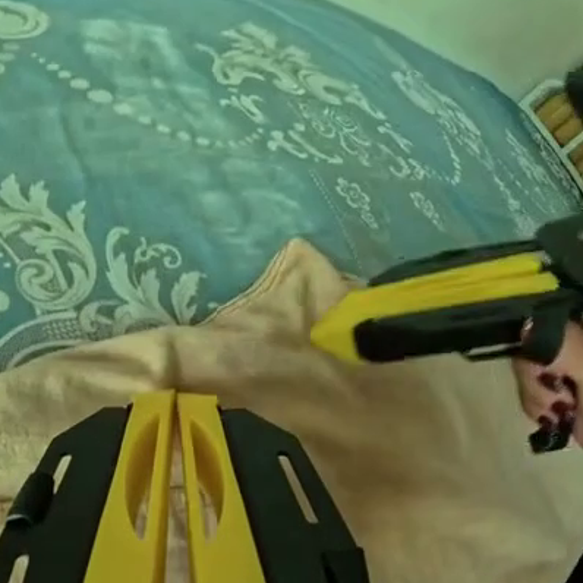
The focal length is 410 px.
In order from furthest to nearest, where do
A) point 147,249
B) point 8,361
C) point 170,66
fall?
point 170,66 → point 147,249 → point 8,361

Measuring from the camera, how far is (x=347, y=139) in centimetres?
62.2

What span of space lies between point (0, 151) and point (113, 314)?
204mm

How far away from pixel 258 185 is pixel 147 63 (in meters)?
0.240

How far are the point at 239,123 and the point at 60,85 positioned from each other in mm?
214

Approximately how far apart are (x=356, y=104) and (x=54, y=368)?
0.682 metres

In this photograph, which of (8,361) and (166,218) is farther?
(166,218)

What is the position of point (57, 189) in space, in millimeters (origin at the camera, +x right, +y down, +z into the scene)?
(-195, -100, 322)

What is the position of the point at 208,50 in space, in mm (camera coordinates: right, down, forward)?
(-101, -374, 585)

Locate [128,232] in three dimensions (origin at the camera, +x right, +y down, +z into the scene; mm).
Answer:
(-135, -55, 334)

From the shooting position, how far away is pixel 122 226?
0.335 m

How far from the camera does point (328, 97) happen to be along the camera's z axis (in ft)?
2.220

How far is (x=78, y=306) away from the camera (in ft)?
0.904

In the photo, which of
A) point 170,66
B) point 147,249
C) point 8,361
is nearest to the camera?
point 8,361

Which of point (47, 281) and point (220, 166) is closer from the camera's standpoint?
point (47, 281)

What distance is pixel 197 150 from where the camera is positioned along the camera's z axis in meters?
0.438

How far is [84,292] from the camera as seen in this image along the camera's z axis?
0.933 ft

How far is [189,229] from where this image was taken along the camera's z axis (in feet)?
1.214

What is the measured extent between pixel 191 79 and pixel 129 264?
32.8 cm

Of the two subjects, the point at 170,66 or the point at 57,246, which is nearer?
the point at 57,246

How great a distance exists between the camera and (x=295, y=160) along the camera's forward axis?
0.519 metres

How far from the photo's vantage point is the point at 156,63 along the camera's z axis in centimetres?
50.4

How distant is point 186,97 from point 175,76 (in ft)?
0.156
